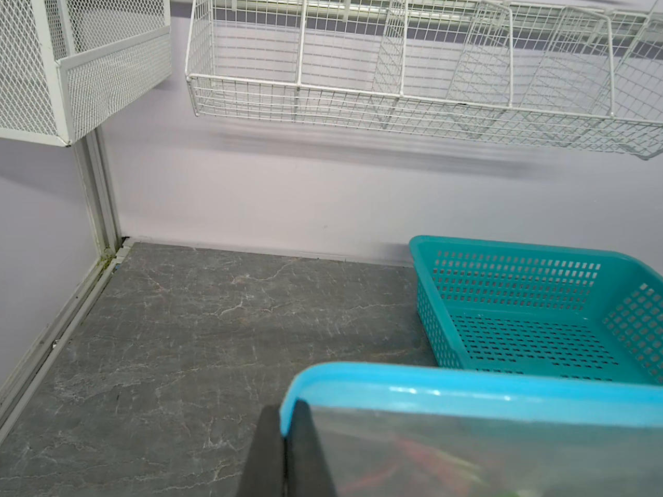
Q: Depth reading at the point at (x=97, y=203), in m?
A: 0.55m
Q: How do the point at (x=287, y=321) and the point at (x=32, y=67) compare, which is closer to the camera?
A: the point at (x=32, y=67)
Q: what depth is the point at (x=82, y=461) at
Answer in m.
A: 0.33m
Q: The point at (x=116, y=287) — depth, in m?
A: 0.50m
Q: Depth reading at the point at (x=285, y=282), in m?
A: 0.58m
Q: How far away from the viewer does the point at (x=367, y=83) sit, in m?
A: 0.51m
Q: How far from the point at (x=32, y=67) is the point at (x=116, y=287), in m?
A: 0.37m
